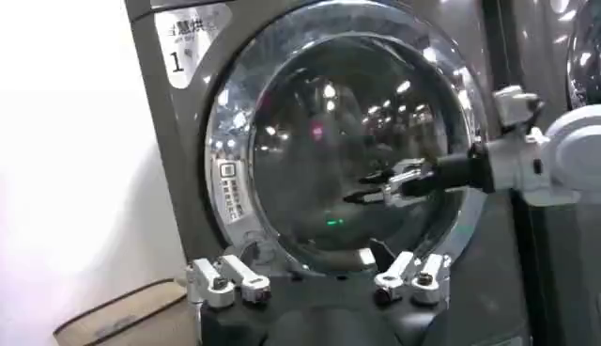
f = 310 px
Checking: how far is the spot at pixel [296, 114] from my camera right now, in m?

0.560 meters

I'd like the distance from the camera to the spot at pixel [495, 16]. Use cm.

68.9 centimeters

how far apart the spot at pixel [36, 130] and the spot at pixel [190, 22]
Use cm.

104.7 centimeters

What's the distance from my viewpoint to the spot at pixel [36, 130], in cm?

115.2 centimeters

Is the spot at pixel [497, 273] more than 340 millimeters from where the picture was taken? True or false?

True

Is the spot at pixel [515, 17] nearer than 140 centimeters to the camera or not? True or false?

True

